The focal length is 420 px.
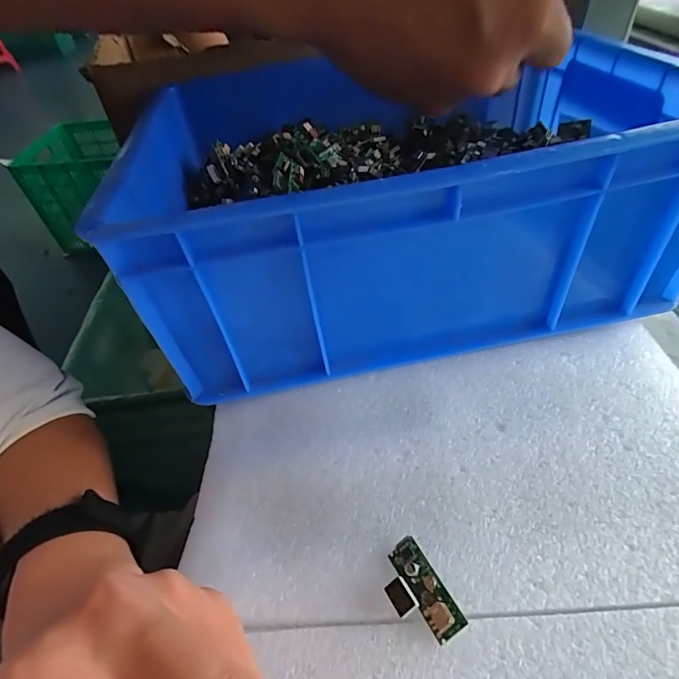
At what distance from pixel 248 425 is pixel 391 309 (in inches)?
4.44

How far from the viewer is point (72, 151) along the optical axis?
2.001 m

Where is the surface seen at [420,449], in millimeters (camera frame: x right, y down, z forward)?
(43, 59, 222)

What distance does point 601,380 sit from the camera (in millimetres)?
241

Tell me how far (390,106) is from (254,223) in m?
0.237

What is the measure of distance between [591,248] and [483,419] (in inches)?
4.76

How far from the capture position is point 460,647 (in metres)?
0.161

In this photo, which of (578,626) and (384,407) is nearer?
(578,626)

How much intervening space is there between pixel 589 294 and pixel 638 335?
38mm

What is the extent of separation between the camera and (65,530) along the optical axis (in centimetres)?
21.1

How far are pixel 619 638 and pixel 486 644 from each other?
50 millimetres

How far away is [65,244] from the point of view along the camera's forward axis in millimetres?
1924

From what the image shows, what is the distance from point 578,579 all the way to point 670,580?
0.113ft

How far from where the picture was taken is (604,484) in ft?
0.657

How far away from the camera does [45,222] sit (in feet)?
6.095

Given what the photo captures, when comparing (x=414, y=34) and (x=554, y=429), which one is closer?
(x=414, y=34)

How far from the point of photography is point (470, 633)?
0.164m

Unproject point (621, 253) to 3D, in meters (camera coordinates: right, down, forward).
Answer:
(0.167, -0.051, 0.249)

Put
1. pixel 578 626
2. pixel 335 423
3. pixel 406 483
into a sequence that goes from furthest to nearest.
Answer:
pixel 335 423 → pixel 406 483 → pixel 578 626

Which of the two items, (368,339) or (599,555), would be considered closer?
(599,555)

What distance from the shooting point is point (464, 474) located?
0.210 meters

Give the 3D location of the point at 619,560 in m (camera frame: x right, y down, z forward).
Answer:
(0.119, 0.093, 0.177)

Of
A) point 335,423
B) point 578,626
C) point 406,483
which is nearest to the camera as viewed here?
point 578,626
